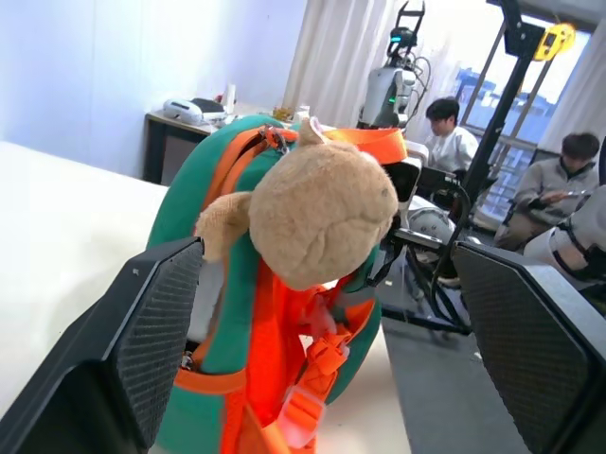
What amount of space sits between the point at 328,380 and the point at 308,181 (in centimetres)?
17.4

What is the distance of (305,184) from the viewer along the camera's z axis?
15.7 centimetres

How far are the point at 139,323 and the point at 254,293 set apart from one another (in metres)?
0.135

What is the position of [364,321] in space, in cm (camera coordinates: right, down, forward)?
(4.8, 7.3, 29.4)

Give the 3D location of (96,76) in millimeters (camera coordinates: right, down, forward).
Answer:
(-535, -395, 954)

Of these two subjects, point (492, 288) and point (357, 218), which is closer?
point (492, 288)

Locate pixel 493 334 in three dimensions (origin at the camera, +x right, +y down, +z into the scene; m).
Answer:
(0.043, 0.024, 0.083)

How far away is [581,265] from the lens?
0.363 metres

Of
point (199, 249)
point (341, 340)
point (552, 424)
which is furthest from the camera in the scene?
point (341, 340)

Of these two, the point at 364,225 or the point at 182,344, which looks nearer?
the point at 182,344

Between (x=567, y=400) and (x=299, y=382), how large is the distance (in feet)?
0.735

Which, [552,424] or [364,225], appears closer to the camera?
[552,424]

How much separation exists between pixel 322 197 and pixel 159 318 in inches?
3.83

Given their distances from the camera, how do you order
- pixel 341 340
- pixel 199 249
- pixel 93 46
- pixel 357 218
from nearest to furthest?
pixel 199 249 < pixel 357 218 < pixel 341 340 < pixel 93 46

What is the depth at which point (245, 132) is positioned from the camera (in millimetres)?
217

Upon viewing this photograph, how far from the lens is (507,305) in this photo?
0.078m

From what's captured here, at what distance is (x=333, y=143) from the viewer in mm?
171

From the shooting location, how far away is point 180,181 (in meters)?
0.211

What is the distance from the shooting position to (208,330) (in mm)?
200

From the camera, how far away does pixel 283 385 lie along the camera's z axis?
9.37 inches

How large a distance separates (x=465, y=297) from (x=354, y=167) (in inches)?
3.07

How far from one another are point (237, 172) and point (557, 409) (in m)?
0.172

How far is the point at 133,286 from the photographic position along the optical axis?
0.231 feet
